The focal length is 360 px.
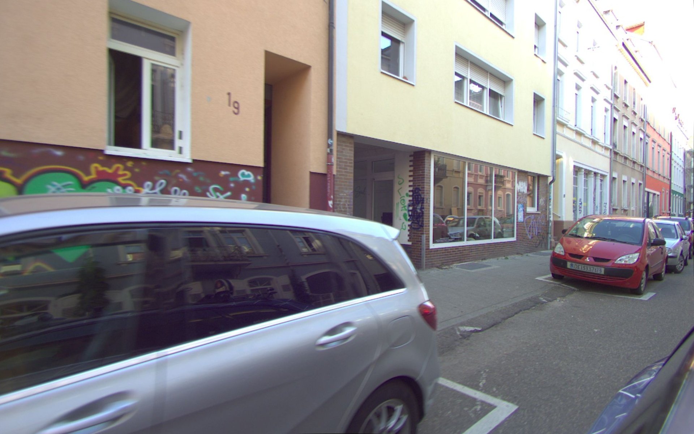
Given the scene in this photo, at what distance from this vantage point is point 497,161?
1078 centimetres

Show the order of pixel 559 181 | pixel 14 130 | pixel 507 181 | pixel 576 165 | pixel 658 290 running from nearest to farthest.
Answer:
1. pixel 14 130
2. pixel 658 290
3. pixel 507 181
4. pixel 559 181
5. pixel 576 165

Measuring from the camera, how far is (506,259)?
1061cm

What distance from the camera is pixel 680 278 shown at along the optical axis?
8.74m

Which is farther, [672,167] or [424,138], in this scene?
[672,167]

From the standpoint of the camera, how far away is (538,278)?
26.1 ft

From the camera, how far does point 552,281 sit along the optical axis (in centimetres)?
783

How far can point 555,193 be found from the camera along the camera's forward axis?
51.3 ft

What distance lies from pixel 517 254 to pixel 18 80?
40.3ft

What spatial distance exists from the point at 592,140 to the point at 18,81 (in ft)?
69.5

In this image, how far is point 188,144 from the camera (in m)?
4.91

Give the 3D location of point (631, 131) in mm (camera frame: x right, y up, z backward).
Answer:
(18703, 5040, -23206)

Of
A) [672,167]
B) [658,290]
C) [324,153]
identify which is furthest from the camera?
[672,167]

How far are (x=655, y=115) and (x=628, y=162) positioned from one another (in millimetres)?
10320

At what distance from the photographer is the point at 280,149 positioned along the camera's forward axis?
273 inches

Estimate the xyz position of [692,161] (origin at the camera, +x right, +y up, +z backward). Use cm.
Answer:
(4618, 646, -4731)

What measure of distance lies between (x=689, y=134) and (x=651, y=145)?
2211cm

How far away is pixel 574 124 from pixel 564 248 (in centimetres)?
1050

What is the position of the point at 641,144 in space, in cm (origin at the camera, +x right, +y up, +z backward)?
(2119, 463, -2542)

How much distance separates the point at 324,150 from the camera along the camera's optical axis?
6.36 meters

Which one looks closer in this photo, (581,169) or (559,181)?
(559,181)

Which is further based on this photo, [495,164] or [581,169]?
[581,169]

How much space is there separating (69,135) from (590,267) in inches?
350
